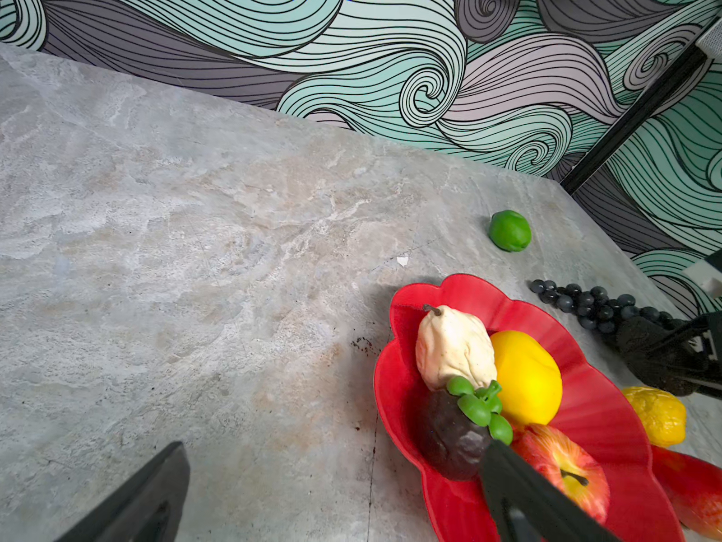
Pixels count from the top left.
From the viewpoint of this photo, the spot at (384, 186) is 497 mm away.
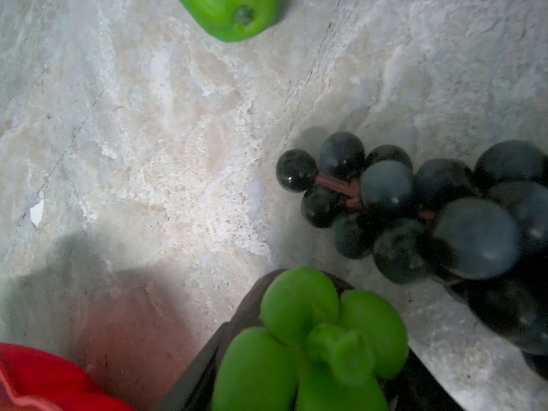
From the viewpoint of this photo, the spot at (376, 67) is 95 mm away.
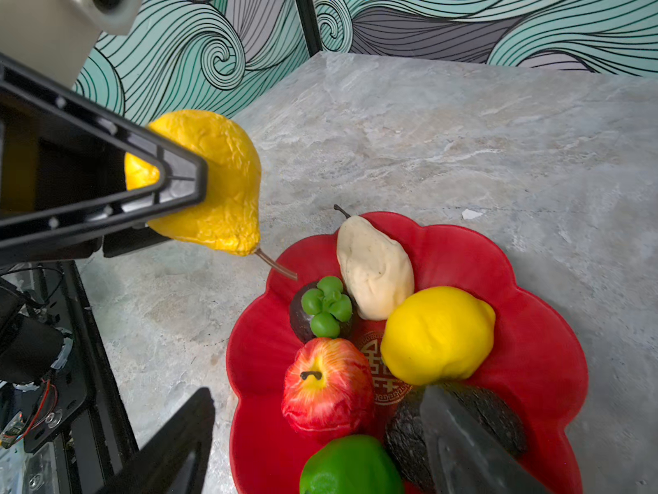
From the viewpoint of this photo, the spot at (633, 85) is 381 mm away.
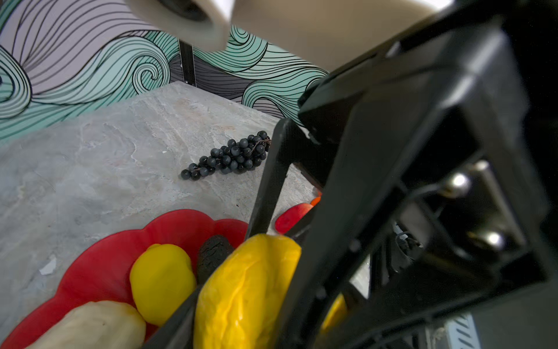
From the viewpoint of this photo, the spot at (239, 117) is 584 mm away.
